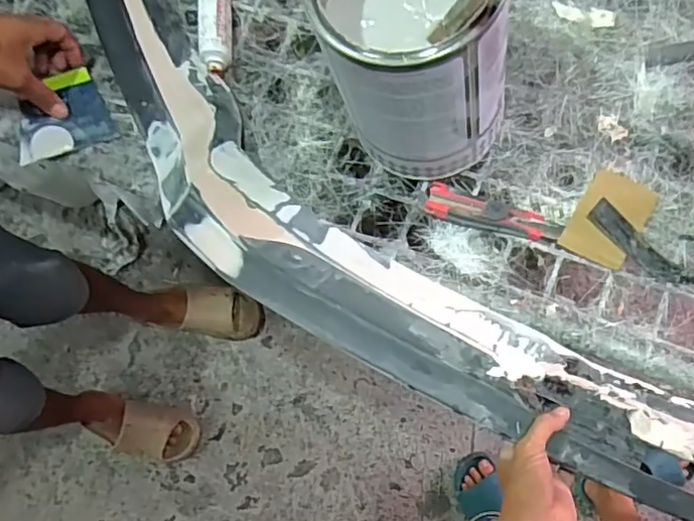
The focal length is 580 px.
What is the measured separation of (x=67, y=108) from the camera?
2.476 feet

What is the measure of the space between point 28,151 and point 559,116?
607 mm

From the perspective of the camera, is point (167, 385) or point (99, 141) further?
point (167, 385)

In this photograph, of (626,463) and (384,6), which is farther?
(384,6)

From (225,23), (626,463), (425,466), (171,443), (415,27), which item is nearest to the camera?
(626,463)

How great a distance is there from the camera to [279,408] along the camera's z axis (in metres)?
1.378

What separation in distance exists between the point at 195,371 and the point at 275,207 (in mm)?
939

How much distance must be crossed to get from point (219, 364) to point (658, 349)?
3.623 feet

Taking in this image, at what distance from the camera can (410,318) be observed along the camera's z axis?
54.5 centimetres

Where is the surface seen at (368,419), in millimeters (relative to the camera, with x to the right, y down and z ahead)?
(51, 371, 1326)

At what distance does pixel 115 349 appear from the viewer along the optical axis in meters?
1.483

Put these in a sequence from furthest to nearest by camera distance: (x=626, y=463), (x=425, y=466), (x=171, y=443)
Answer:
(x=171, y=443) > (x=425, y=466) > (x=626, y=463)

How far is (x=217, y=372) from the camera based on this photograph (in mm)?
1436

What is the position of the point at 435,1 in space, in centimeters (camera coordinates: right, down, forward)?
(8.2, -22.7, 54.6)

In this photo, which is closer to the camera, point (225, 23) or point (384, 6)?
point (384, 6)

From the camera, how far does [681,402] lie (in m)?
0.486

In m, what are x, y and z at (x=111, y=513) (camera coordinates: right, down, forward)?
(-0.554, 0.607, 1.414)

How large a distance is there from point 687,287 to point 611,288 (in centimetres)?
7.3

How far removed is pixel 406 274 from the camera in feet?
1.892

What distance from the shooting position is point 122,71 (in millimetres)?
739

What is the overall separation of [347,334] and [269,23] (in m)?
0.410

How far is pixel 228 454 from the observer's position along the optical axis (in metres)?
1.374

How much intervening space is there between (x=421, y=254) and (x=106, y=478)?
117.2 centimetres
